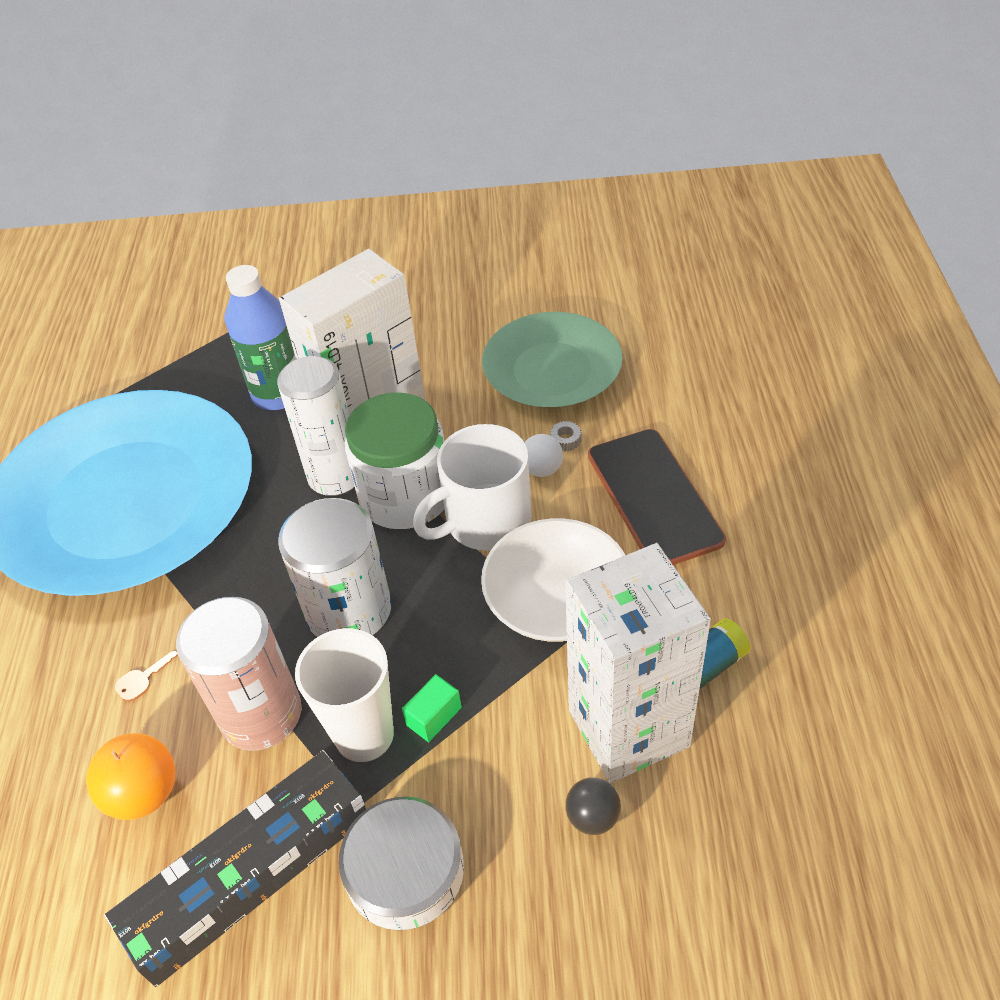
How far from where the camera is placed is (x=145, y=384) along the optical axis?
3.616 feet

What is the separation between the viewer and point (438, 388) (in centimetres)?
107.1

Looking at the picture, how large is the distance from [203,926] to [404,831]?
0.146 metres

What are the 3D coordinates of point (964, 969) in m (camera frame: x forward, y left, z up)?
(0.687, -0.304, -0.307)

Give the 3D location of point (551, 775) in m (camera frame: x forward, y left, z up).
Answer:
(0.793, -0.039, -0.208)

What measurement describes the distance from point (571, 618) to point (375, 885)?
22.4 centimetres

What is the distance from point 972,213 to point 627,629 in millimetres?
2248

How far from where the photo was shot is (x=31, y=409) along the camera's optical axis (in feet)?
3.575

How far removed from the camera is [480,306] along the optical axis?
115.0cm

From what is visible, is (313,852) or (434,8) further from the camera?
(434,8)

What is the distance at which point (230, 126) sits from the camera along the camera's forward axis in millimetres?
2975

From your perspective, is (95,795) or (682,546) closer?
(95,795)

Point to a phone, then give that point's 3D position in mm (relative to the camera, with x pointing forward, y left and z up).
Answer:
(656, 496), at (950, -141, 3)

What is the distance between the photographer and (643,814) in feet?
2.521

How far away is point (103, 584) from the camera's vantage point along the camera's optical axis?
912 mm

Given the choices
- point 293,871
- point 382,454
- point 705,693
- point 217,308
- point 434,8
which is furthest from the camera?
point 434,8

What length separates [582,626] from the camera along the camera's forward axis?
693mm

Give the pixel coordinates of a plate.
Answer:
(119, 491)

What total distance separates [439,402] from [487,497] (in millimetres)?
210
